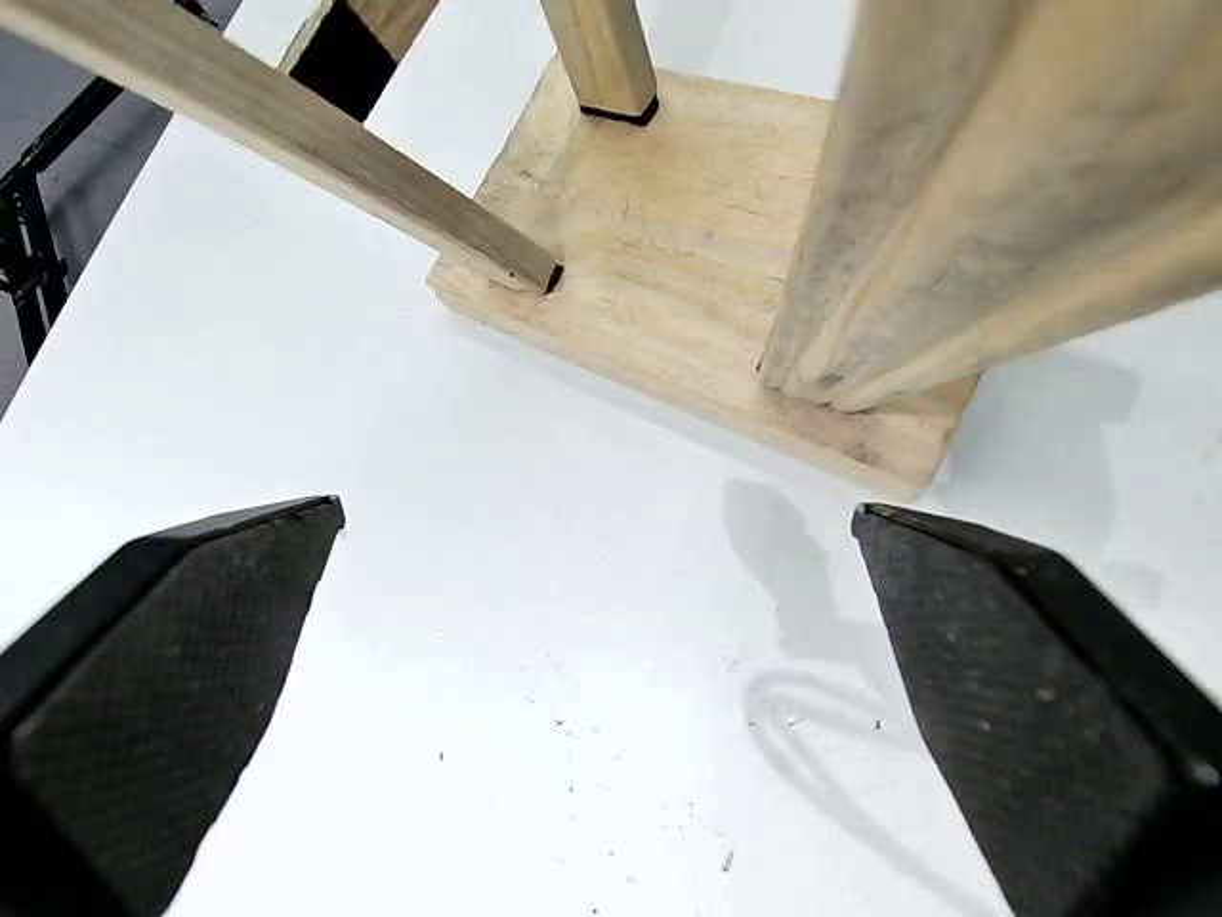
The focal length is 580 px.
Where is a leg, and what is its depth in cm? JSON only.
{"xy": [600, 39], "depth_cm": 24.1}
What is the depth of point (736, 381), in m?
0.232
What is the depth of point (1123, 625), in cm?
5.8
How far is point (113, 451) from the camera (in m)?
0.375
